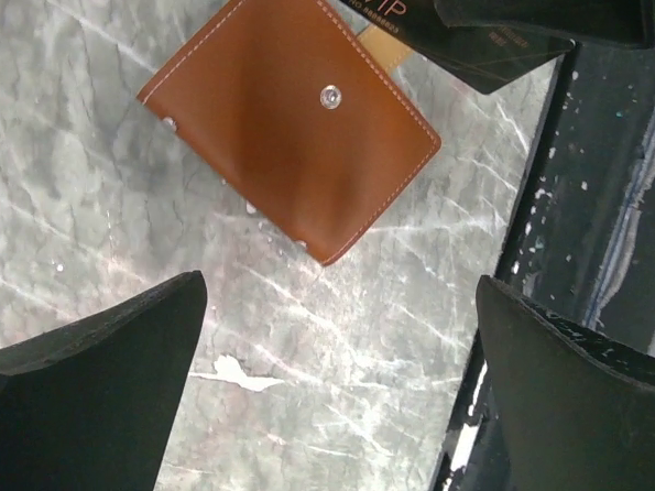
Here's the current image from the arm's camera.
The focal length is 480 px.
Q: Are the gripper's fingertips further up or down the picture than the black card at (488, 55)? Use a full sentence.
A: In the picture, the gripper's fingertips appear further down.
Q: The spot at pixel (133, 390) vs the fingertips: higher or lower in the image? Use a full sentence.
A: In the image, the spot at pixel (133, 390) appears lower than the fingertips.
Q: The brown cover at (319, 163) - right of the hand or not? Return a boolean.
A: false
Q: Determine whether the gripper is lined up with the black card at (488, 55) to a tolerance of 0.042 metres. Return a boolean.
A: false
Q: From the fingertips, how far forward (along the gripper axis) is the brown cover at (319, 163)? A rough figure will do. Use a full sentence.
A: Measured along the approach axis, the fingertips are short of the brown cover at (319, 163) by 0.07 metres.
